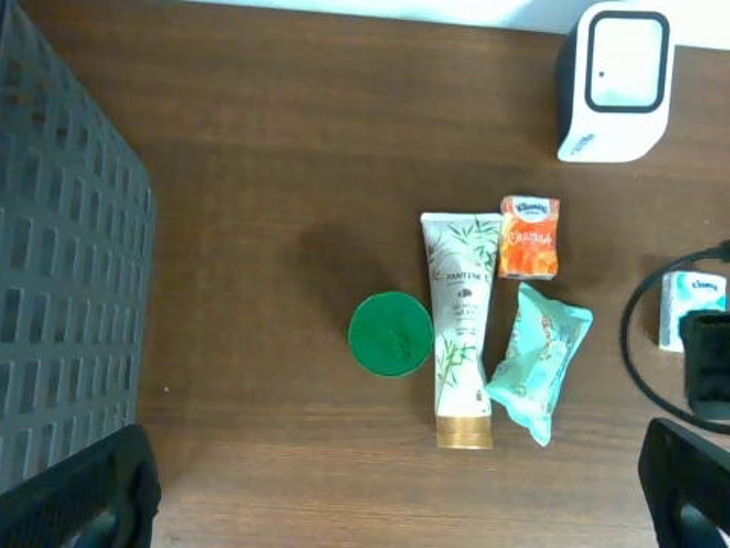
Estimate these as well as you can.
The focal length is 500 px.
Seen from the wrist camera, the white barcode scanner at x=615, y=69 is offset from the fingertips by 7.4 in to the right.
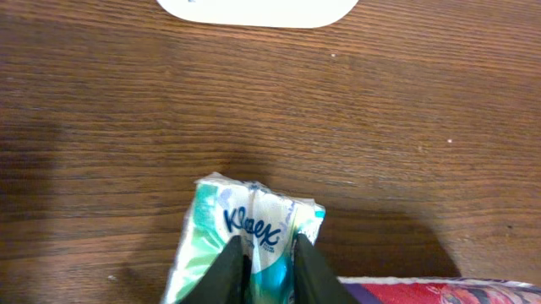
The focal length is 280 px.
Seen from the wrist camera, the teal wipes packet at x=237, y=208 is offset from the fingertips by 0.4 in to the left.
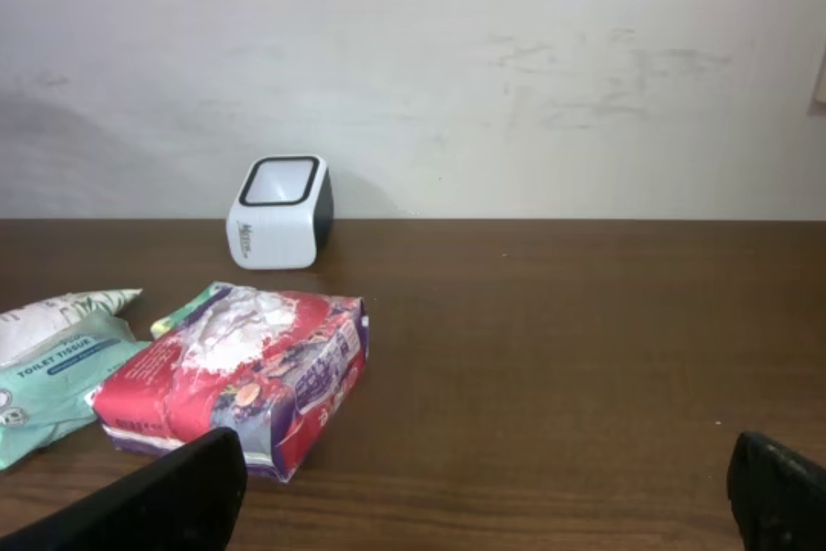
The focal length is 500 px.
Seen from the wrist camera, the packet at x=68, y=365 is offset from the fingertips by 10.9 in to the left.
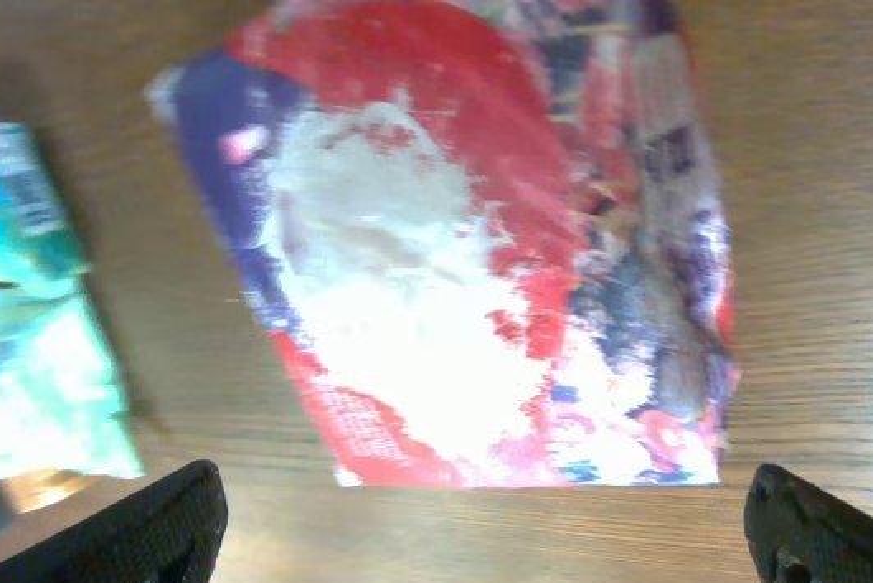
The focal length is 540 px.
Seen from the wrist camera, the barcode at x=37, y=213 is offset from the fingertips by 8.3 in to the left.
